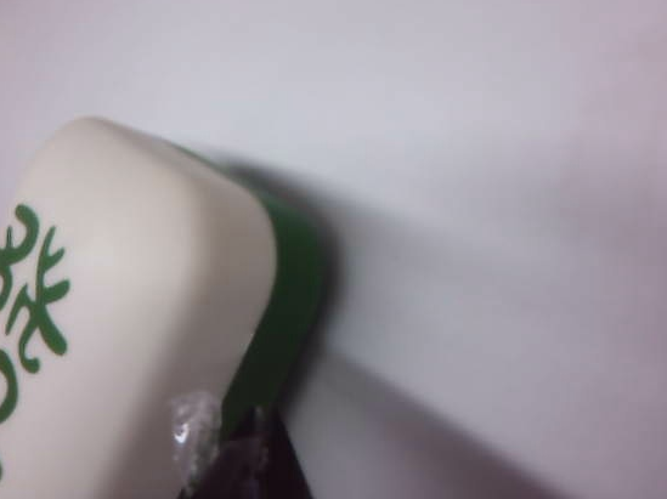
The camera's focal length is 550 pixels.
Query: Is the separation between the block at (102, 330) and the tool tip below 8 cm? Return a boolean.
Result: True
